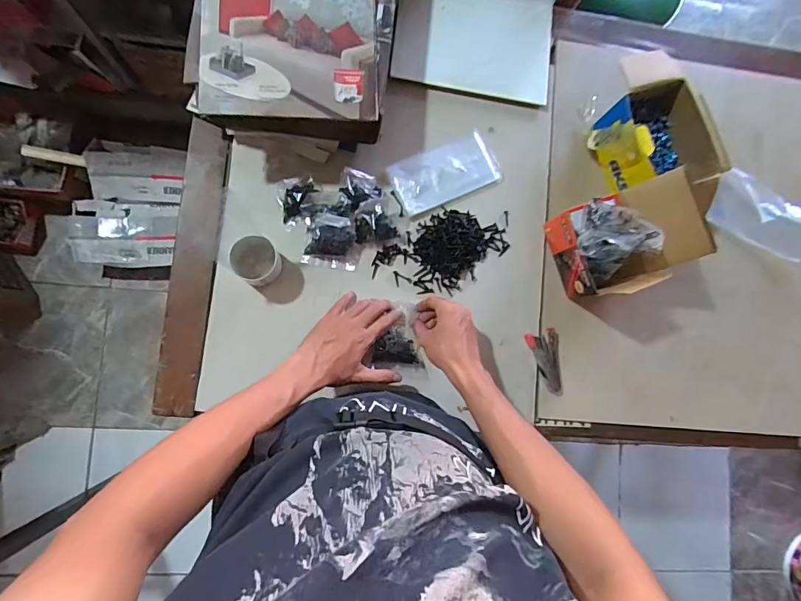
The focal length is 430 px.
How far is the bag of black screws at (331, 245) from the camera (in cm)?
60.9
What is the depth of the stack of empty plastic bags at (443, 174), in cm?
64.2
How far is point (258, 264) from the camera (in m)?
0.56
